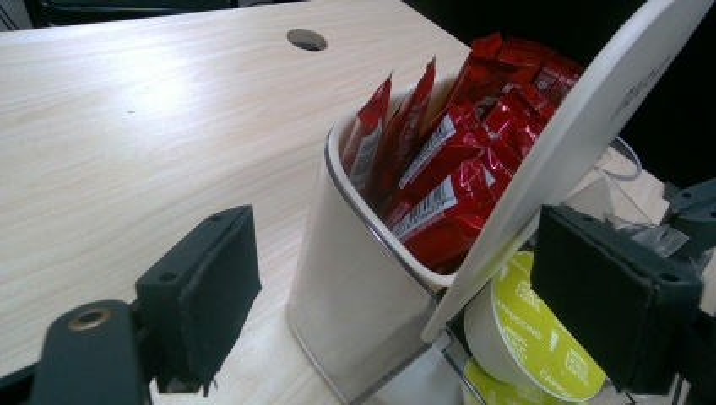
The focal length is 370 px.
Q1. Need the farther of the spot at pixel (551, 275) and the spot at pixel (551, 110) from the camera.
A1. spot at pixel (551, 110)

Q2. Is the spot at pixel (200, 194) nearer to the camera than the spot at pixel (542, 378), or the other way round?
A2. spot at pixel (542, 378)

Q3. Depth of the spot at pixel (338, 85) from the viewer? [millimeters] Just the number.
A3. 398

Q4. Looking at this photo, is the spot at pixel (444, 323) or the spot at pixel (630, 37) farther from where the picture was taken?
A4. spot at pixel (444, 323)

